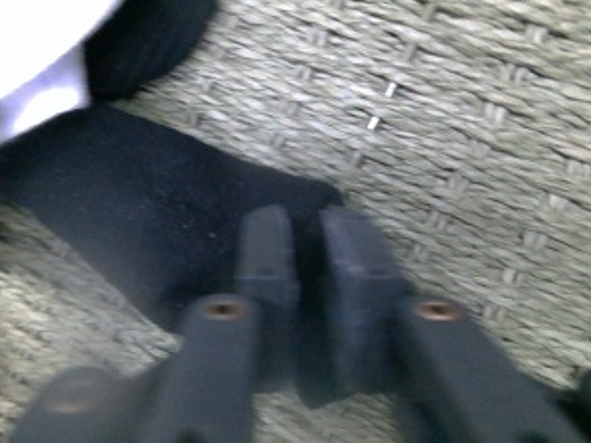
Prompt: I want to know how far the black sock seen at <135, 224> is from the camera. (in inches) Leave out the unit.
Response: 4.5

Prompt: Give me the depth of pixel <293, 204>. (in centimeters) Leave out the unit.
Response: 10.3

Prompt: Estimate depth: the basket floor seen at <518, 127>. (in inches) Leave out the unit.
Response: 4.5

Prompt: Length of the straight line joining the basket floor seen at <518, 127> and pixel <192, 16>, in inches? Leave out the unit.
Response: 3.7

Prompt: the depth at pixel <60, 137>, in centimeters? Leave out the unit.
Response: 11.0

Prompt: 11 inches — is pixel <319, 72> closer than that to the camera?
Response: Yes

